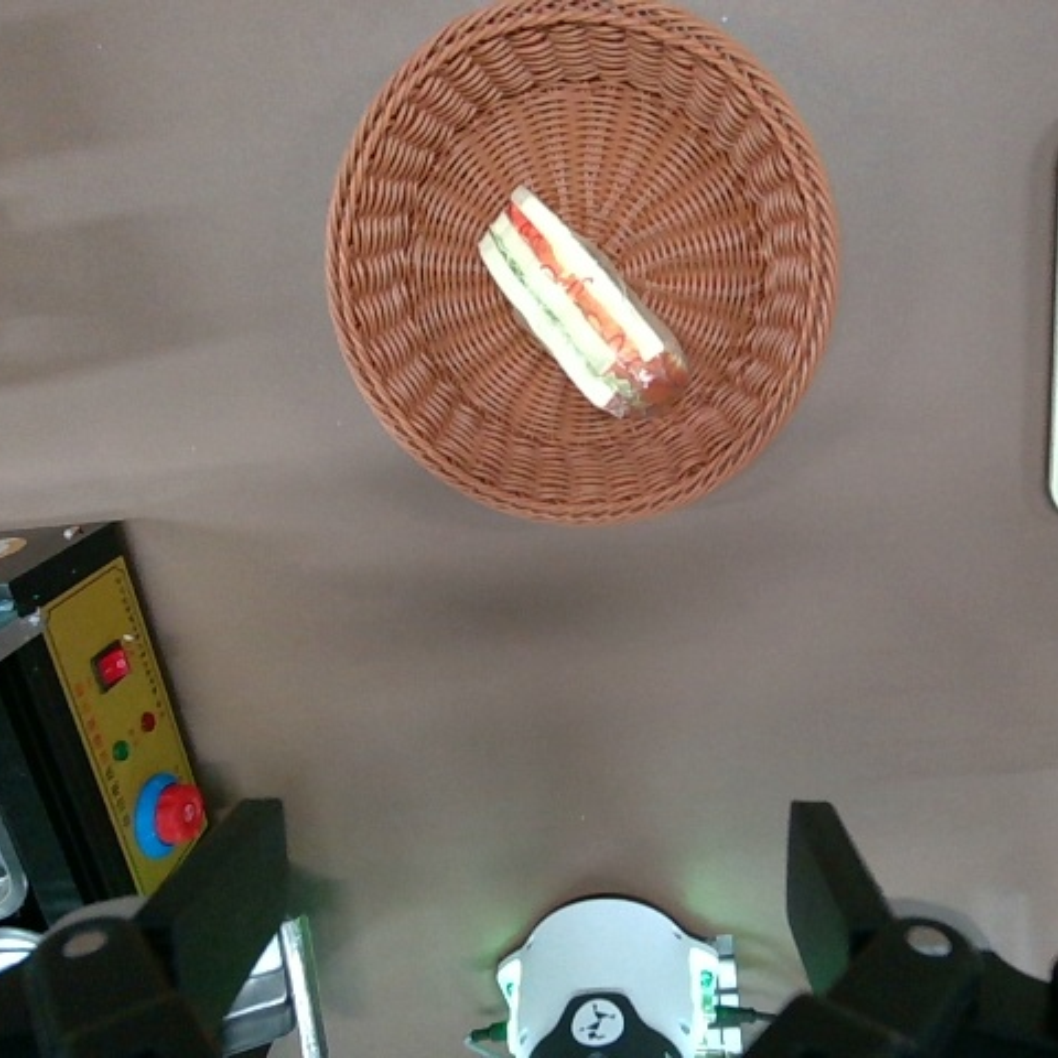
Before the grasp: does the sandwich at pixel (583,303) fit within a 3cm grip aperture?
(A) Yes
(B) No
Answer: B
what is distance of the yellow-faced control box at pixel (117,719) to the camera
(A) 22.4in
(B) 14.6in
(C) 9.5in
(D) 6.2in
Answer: A
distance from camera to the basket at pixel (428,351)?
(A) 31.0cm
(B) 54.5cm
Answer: B
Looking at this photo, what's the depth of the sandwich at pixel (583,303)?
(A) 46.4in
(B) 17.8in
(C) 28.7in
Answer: B
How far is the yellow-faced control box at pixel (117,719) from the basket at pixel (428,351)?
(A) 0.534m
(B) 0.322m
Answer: B
